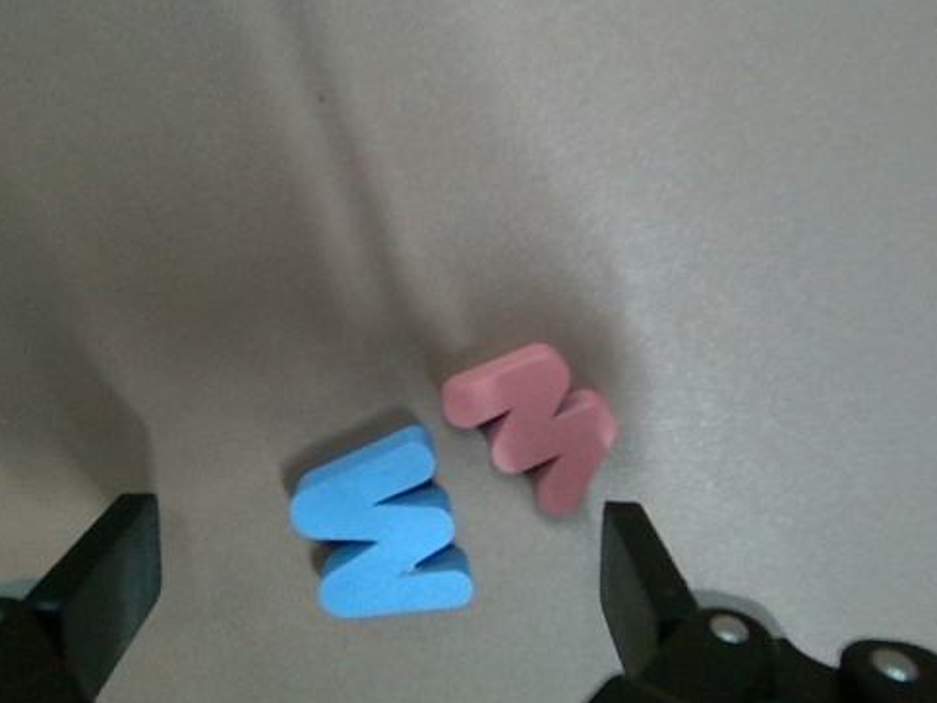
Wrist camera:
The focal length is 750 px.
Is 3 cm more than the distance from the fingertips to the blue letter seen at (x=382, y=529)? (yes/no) yes
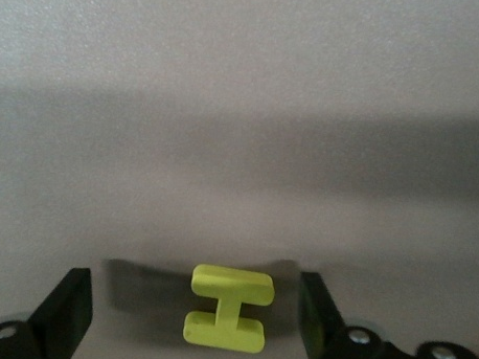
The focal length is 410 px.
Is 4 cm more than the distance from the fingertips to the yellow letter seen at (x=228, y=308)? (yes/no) yes
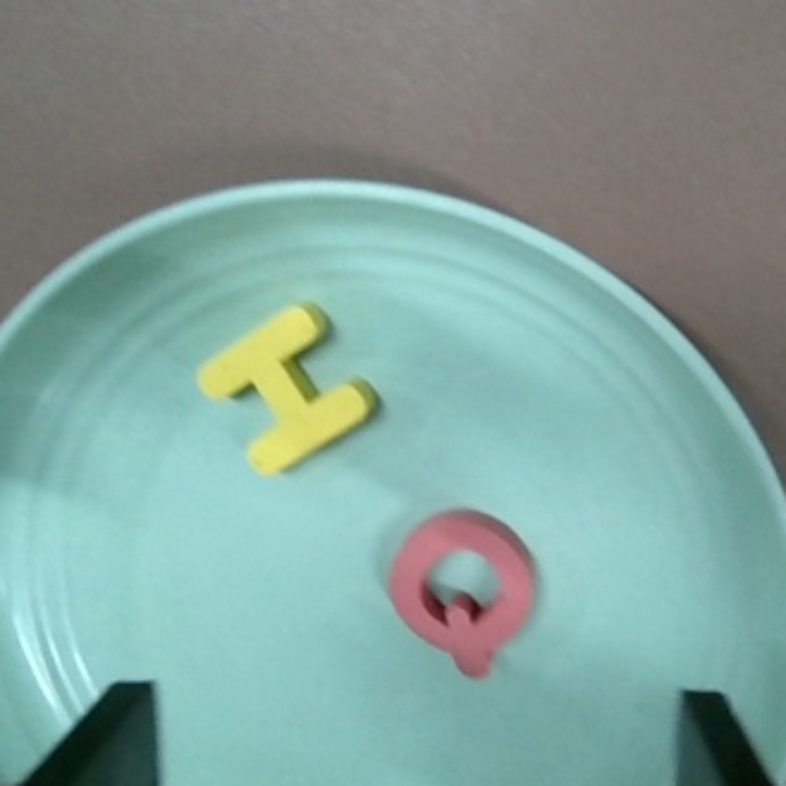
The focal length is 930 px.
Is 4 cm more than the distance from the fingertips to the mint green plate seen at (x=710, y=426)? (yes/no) no
